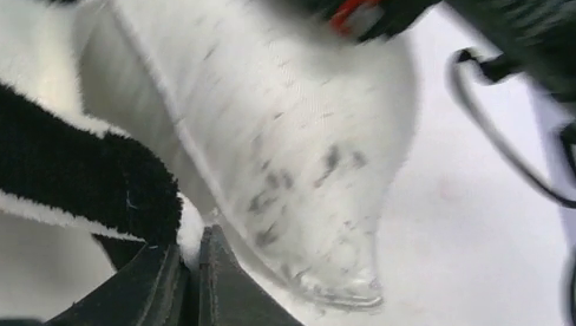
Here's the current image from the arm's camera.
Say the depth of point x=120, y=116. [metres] 0.195 metres.
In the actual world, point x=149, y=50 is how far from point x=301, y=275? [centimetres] 9.9 centimetres.
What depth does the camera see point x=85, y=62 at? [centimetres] 19.2 centimetres.
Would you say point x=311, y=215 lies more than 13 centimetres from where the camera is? Yes.
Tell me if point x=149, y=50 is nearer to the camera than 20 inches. Yes.
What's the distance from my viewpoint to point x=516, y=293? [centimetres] 58.0 centimetres.
